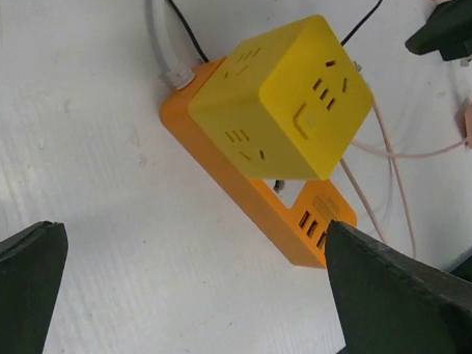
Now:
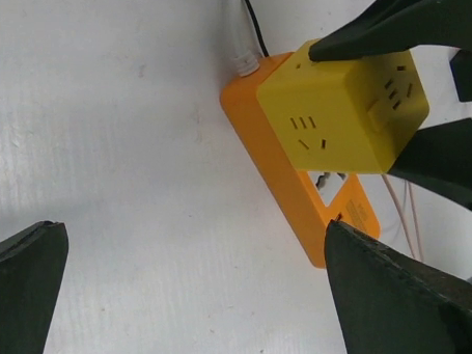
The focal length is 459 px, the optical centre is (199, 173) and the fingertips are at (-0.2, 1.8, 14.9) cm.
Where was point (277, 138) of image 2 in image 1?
[220, 151]
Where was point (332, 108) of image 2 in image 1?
[258, 120]
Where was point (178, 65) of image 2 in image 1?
[107, 92]
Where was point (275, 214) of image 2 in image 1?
[241, 221]
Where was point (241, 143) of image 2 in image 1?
[191, 157]
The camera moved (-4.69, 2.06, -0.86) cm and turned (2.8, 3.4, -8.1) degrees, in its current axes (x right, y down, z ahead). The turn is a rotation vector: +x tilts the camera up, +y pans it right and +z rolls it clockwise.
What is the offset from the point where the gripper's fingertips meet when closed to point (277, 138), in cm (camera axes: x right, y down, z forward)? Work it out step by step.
In image 1: (220, 151)
Lens distortion: small
Without the rotation = (220, 151) rotated by (-2.8, -3.4, 8.1) degrees = (194, 175)
Disparity in x = 194 - 277 = -83 px
Pixels from centre = 194 - 199 = -5 px
Depth = (focal length * move right - pixels from centre * move ahead) / disparity = (459 * (-4.69) - (-5) * (-0.86)) / (-83) = (-2152.71 - 4.3) / (-83) = -2157.01 / (-83) = 26.0 cm
Right of the camera = (x - centre x) * depth / focal length = (277 - 199) * 26.0 / 459 = 4.4 cm
Down from the camera = (y - centre y) * depth / focal length = (138 - 173) * 26.0 / 459 = -2.0 cm
From the fingertips = (right, down, depth) - fingertips = (4.4, -2.0, 26.0) - (-0.2, 1.8, 14.9) = (4.6, -3.8, 11.1) cm
Between the fingers? no
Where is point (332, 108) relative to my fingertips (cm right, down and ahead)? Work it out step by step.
In image 1: (258, 120)
Lens distortion: small
Without the rotation = (258, 120) rotated by (-2.8, -3.4, 8.1) degrees = (236, 150)
Disparity in x = 236 - 332 = -96 px
Pixels from centre = 236 - 199 = 37 px
Depth = (focal length * move right - pixels from centre * move ahead) / disparity = (459 * (-4.69) - 37 * (-0.86)) / (-96) = (-2152.71 - (-31.82)) / (-96) = -2120.89 / (-96) = 22.1 cm
Right of the camera = (x - centre x) * depth / focal length = (332 - 199) * 22.1 / 459 = 6.4 cm
Down from the camera = (y - centre y) * depth / focal length = (108 - 173) * 22.1 / 459 = -3.1 cm
From the fingertips = (right, down, depth) - fingertips = (6.4, -3.1, 22.1) - (-0.2, 1.8, 14.9) = (6.6, -4.9, 7.2) cm
Between the fingers? no
